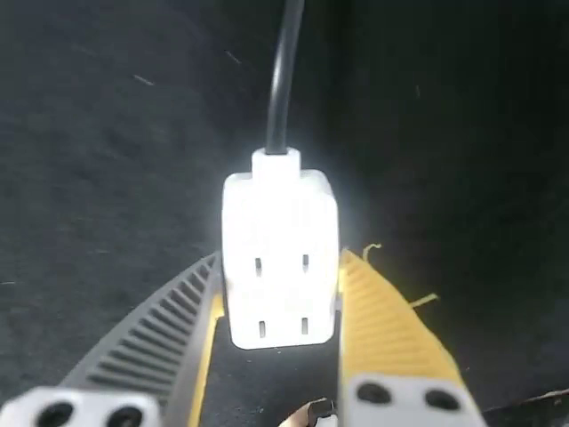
measured depth of the white plastic two-prong plug at <279, 215>: 4.5in.
the white plastic two-prong plug at <279, 215> measured width: 1.3in.
